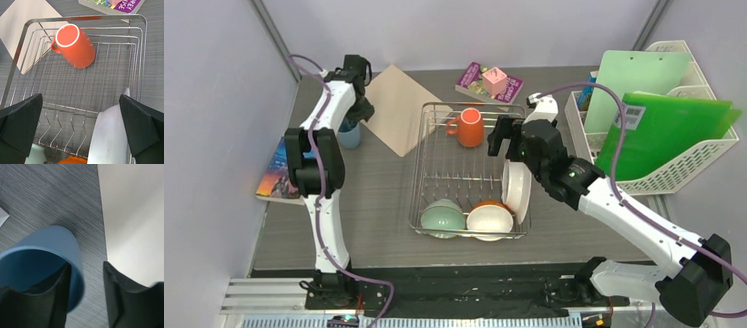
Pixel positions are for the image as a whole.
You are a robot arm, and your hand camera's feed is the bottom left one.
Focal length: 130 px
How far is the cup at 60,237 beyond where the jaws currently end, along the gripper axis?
17 millimeters.
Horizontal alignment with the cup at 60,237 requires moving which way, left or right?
Left.
